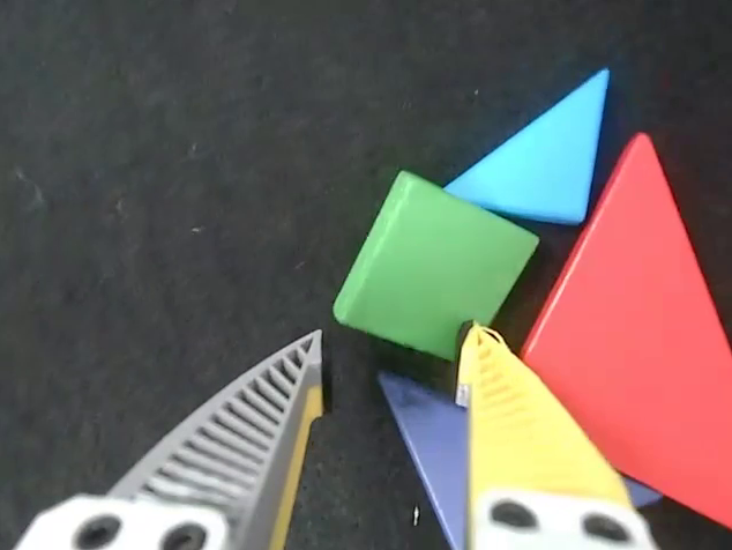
I need to know if the point at (361, 403) is closer than 7 in to the camera. yes
Please determine how far apart the point at (314, 443) and the point at (174, 140) are. [inches] around 3.6 in
Distance of the point at (54, 129) from camera < 8 in? yes
What's the 3D distance the point at (580, 291) to the point at (361, 403) in inches? around 2.3 in
How far from the camera would you say the point at (129, 31) is in inches? around 5.8 in
Find the depth of the point at (371, 346). [inches] around 5.3 in
i need the depth for the point at (580, 291)
[inches] around 4.6 in
